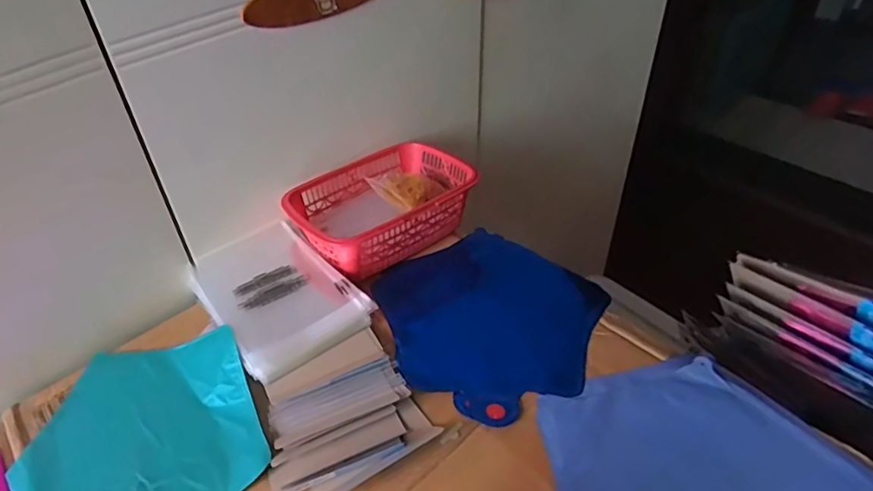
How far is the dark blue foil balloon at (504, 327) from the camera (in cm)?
58.9
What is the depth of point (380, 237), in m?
0.645
